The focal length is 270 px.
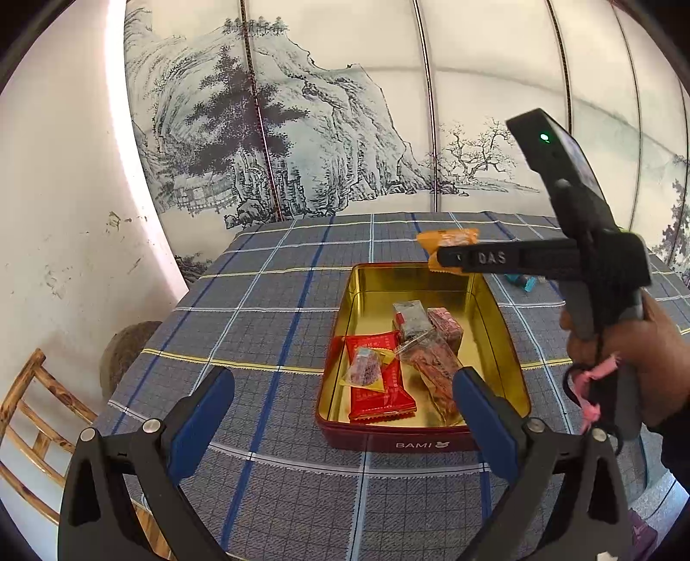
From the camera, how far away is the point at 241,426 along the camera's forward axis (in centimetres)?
23.4

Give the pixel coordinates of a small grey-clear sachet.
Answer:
(409, 317)

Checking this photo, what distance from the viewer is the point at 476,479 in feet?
0.53

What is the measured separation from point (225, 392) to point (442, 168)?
821mm

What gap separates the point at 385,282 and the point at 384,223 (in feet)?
0.94

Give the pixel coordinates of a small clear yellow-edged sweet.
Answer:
(366, 371)

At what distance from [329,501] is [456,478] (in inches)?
4.21

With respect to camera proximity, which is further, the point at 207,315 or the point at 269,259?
the point at 269,259

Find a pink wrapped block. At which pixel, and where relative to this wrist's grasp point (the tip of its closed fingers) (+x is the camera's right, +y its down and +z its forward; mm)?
(446, 329), offset (111, 3, 138)

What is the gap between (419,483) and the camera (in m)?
0.17

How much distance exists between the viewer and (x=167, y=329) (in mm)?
381

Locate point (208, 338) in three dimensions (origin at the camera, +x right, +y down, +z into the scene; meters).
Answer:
(-0.200, 0.066, 0.353)

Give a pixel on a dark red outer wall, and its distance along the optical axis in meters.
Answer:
(384, 438), 0.180 meters

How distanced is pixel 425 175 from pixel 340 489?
79.8 centimetres

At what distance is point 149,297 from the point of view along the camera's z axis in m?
0.86

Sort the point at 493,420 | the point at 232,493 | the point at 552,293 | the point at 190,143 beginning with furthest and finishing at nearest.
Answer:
the point at 190,143, the point at 552,293, the point at 232,493, the point at 493,420

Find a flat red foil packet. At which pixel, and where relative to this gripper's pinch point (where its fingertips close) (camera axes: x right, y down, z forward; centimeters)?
[382, 404], offset (3.7, 6.9, 10.0)

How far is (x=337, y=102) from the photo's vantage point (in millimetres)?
607

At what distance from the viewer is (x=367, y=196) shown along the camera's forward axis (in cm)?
77.6

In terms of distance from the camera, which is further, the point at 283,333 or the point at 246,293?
the point at 246,293

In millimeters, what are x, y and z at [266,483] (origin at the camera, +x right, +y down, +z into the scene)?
(-68, 168, 183)

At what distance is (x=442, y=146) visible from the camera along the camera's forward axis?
0.67 m
